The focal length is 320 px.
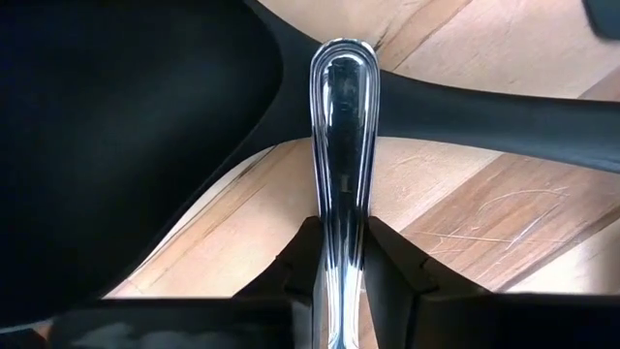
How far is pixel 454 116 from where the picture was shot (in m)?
0.098

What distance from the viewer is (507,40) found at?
93 mm

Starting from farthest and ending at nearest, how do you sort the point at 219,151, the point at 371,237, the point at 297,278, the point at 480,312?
1. the point at 219,151
2. the point at 371,237
3. the point at 297,278
4. the point at 480,312

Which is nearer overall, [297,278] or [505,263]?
[297,278]

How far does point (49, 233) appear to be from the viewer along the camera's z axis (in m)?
0.116

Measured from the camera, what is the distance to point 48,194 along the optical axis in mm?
113

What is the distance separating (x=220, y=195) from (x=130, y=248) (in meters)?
0.042

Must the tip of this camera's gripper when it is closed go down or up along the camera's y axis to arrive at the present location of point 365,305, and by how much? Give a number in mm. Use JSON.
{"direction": "down", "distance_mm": 31}

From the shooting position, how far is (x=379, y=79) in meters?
0.096

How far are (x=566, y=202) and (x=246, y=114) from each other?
10.9 centimetres

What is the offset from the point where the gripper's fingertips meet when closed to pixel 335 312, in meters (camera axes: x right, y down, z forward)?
(-0.003, 0.033, 0.008)

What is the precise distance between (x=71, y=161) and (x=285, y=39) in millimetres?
87

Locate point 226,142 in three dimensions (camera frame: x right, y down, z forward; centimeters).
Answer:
(-3.0, -1.1, 10.6)

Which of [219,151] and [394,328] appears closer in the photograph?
[394,328]

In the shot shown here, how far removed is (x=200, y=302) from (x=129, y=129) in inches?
3.68

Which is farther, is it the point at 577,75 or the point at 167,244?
the point at 167,244

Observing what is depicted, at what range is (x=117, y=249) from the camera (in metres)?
0.117

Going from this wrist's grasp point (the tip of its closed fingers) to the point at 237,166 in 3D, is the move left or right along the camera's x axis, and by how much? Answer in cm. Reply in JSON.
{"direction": "left", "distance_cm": 3.7}

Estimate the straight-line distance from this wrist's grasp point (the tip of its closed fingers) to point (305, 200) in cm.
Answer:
1.7

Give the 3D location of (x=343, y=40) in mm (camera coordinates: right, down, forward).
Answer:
(8, -40, 92)

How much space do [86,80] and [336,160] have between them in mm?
87

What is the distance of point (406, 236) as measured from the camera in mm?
110

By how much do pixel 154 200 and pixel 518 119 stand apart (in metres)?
0.124

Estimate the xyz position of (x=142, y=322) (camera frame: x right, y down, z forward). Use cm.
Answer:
(-1.9, 1.7, 3.5)

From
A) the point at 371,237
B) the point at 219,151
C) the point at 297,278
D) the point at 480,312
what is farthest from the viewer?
the point at 219,151

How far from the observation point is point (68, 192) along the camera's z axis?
113mm

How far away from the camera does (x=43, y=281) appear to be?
11.8 centimetres
